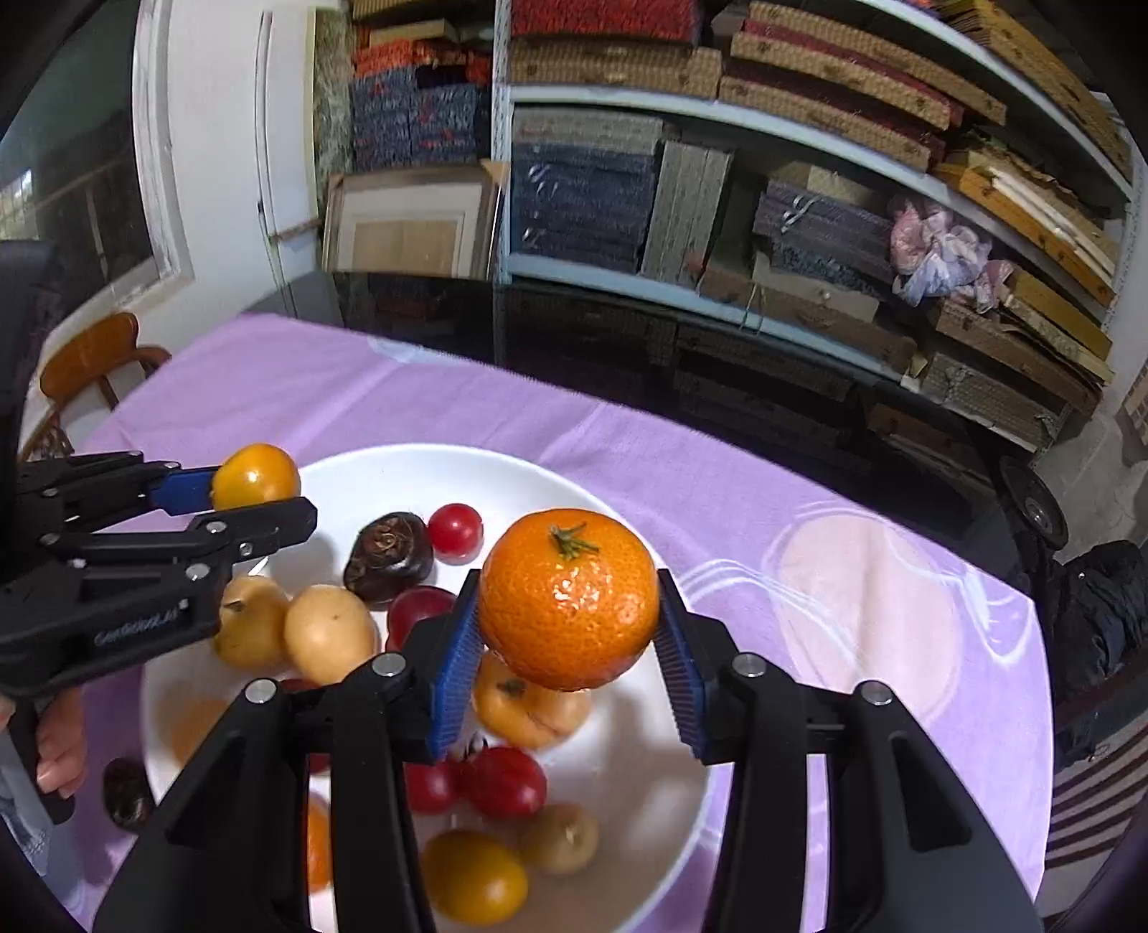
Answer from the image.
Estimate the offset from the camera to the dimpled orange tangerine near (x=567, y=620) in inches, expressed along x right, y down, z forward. (0.0, 1.2, 3.6)
